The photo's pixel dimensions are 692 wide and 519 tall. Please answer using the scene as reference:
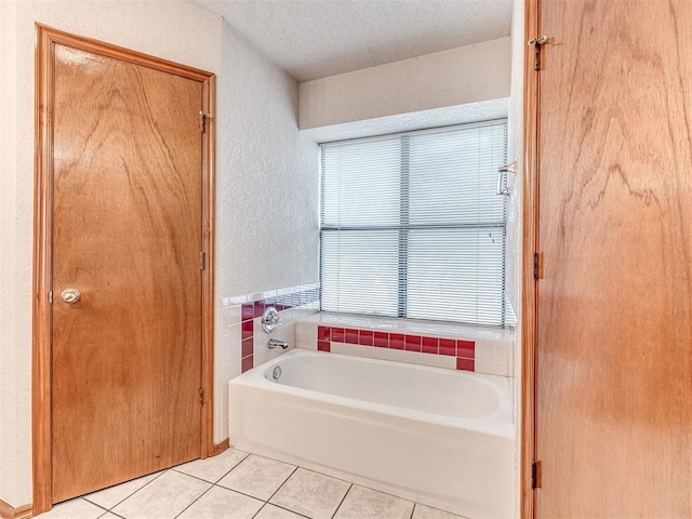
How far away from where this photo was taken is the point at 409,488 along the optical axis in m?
1.60

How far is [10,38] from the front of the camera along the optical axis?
54.6 inches

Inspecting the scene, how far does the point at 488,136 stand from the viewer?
254cm

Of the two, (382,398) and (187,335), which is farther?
(382,398)

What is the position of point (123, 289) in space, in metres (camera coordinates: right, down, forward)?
(-1.10, 0.15, 1.68)

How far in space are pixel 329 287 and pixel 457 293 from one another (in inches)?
44.4

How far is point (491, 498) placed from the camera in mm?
1453

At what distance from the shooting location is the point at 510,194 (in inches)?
72.8

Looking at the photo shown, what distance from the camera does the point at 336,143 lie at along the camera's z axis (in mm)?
3055

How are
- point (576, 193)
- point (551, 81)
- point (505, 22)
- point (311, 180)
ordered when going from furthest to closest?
point (311, 180), point (505, 22), point (551, 81), point (576, 193)

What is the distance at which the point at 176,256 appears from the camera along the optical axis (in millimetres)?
1820

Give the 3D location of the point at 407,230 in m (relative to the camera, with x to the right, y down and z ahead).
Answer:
(0.51, -0.24, 2.84)

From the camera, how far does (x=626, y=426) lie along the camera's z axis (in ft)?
1.62

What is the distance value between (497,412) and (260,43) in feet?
8.48

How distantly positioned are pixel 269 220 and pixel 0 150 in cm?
134

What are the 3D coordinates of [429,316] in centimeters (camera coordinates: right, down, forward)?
(68, 46, 275)

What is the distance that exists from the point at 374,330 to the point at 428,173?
4.38 ft

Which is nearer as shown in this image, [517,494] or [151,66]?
[517,494]

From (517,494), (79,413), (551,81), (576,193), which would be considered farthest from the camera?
(79,413)

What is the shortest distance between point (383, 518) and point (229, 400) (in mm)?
1053

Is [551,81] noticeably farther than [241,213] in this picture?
No

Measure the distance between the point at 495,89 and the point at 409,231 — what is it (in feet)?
3.85

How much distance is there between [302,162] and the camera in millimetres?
2816
